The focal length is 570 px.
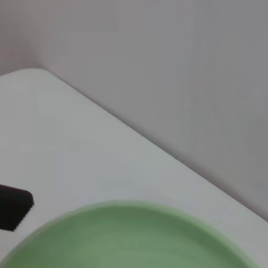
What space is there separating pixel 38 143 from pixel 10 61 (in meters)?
0.233

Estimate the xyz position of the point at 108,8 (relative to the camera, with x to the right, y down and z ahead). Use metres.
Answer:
(-0.026, -0.128, 0.588)

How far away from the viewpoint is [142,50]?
0.576 meters

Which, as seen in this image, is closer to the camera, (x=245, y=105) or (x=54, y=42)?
(x=245, y=105)

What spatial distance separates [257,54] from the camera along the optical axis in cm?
45.8

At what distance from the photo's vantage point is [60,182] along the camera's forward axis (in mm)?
575

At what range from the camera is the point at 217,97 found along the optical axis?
0.519 metres

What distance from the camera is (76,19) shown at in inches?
25.31

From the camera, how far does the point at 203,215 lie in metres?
0.531

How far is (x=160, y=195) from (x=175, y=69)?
12.4 cm

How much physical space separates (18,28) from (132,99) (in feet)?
0.722

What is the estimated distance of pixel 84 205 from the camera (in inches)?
21.48

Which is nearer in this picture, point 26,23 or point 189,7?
point 189,7

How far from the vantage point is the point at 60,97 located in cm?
70.7

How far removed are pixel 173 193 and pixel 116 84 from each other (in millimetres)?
152

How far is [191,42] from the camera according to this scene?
51.4 cm

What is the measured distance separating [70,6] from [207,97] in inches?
8.12

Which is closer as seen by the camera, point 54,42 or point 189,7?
point 189,7

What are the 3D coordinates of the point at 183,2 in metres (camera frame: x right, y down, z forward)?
(0.043, -0.116, 0.499)

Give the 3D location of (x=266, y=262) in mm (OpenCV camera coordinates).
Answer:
(114, 111, 483)

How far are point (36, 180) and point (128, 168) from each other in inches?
3.64
